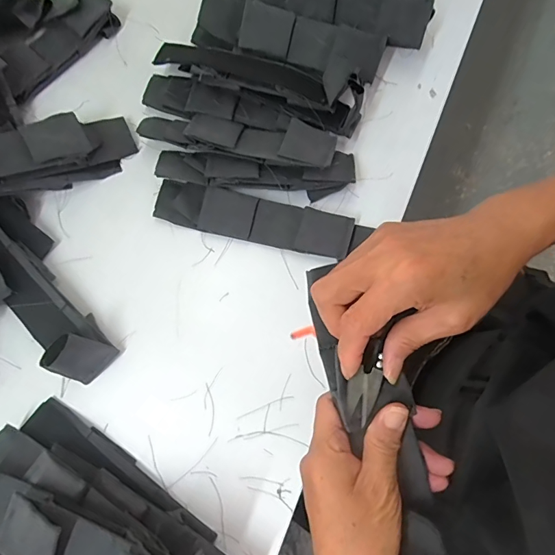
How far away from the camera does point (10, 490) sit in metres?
0.334

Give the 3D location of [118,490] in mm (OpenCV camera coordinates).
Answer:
(-133, 178, 351)

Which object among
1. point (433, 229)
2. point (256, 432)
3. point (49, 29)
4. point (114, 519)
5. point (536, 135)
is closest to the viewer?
point (433, 229)

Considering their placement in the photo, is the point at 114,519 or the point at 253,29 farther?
the point at 253,29

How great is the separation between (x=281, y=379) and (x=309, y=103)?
0.910 ft

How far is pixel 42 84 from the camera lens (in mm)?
469

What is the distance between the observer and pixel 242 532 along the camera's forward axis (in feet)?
1.221

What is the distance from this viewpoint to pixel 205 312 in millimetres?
413

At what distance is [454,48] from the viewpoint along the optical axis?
47.6 centimetres

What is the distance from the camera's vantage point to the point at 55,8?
0.471 meters

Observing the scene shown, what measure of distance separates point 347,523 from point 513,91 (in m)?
1.625

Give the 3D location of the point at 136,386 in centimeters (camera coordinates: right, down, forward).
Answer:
(-13.5, 10.4, 39.9)

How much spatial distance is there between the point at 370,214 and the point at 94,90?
1.111 ft

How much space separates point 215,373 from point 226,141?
227mm

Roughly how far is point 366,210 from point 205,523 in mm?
334

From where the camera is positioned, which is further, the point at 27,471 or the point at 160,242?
the point at 160,242

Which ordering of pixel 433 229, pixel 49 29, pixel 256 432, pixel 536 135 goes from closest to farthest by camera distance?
pixel 433 229 → pixel 256 432 → pixel 49 29 → pixel 536 135

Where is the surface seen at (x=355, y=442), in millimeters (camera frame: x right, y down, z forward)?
(48, 101, 257)

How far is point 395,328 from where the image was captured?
0.794 feet

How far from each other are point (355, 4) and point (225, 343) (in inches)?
14.87

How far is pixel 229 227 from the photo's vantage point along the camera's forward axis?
0.424 meters

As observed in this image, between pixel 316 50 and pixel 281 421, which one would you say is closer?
pixel 281 421

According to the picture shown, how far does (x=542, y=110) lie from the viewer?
133.5 cm
